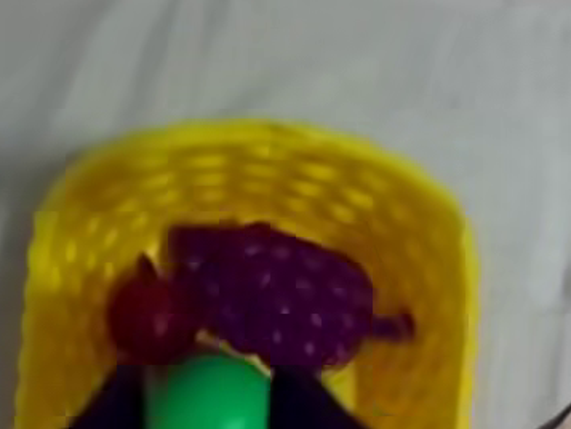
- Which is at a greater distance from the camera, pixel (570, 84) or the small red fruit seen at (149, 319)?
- Farther: pixel (570, 84)
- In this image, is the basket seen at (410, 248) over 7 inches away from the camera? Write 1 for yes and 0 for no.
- 1
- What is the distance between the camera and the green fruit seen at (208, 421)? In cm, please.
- Somewhere near 27.8 centimeters.
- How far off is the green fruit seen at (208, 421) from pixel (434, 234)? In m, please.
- Estimated: 0.139 meters.
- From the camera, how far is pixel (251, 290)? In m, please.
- It's about 0.315 meters away.
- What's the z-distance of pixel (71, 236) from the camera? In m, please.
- Pixel (71, 236) sits about 0.275 meters away.
